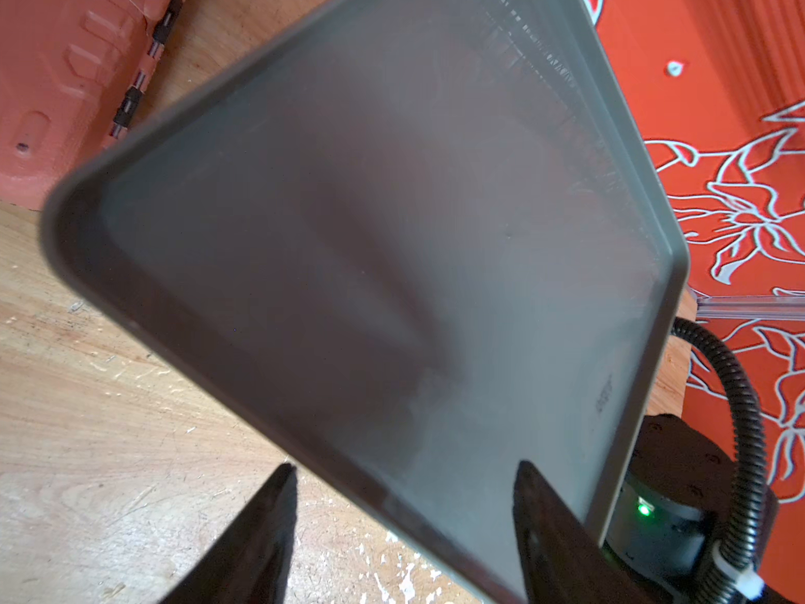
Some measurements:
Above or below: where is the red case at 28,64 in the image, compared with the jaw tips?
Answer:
above
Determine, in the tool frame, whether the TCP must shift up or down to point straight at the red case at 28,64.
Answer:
up
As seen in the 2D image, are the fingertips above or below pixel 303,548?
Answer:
above
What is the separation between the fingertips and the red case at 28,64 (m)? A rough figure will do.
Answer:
approx. 0.25 meters
